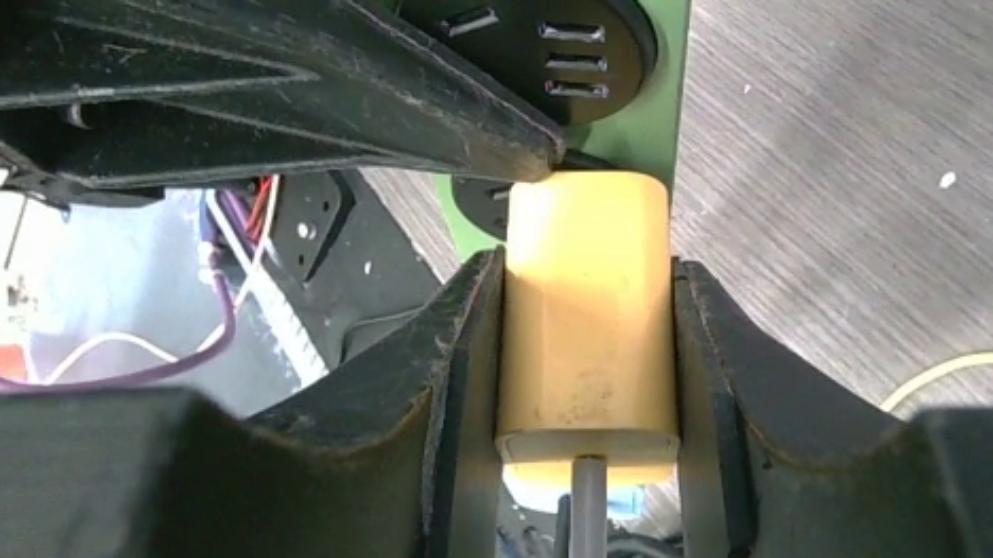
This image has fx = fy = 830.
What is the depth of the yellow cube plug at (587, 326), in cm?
12.7
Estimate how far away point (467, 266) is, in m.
0.13
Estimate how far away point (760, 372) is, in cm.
8.9
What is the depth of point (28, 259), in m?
0.82
